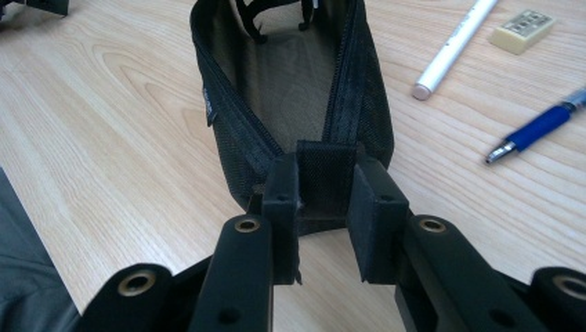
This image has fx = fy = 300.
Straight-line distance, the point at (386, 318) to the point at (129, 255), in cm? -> 14.3 cm
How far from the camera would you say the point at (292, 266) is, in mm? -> 78 mm
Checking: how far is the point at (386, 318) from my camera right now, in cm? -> 13.3 cm
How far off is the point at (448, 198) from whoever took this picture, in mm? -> 161 mm
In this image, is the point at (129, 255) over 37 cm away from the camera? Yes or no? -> no
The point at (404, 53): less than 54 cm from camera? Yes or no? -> yes
